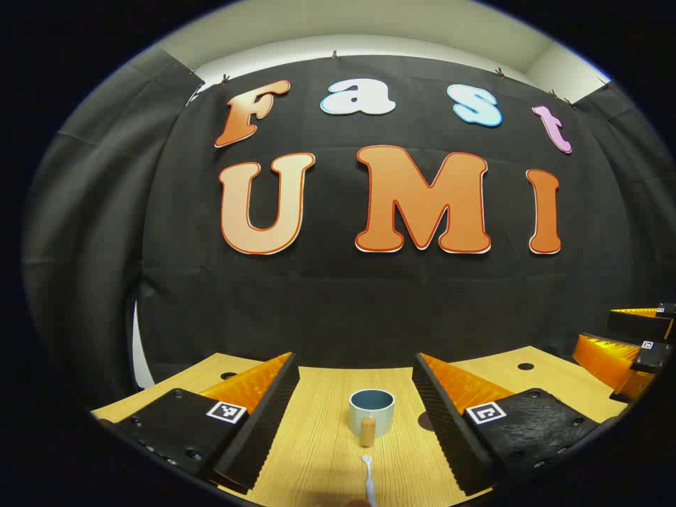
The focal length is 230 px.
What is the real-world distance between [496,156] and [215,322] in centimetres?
107.5

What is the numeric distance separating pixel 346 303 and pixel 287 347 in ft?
0.731

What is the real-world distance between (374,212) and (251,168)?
15.64 inches

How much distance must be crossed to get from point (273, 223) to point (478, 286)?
23.67 inches

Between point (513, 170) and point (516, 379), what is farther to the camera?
point (513, 170)

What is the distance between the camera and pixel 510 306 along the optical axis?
523mm

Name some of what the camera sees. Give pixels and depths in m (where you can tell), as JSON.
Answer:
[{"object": "cup", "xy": [371, 412], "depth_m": 0.265}, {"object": "wooden desktop", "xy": [317, 436]}]

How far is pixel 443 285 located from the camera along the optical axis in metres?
0.541

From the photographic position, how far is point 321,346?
55.7cm

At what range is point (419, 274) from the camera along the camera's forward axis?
0.546 meters

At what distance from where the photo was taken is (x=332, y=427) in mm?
301

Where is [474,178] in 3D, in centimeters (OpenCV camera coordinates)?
(38.9, -24.9, 52.8)

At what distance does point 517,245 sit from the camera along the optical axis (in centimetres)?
51.6

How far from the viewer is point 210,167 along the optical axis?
0.629 meters

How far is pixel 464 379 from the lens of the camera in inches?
3.28

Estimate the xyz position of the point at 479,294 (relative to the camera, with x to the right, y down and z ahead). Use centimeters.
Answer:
(39.7, 13.0, 53.4)

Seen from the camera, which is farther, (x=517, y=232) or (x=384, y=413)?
(x=517, y=232)
